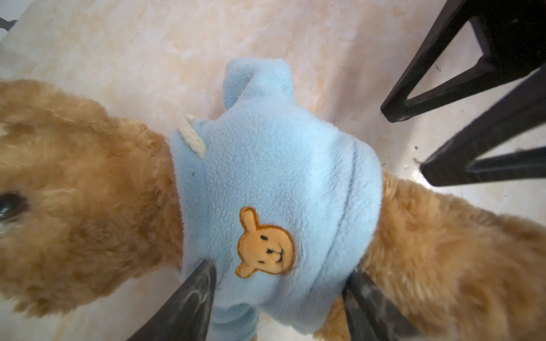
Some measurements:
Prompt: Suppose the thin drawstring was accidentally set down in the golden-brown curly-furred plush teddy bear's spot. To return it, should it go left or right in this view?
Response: right

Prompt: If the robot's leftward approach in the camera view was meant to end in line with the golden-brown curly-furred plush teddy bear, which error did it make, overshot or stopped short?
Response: stopped short

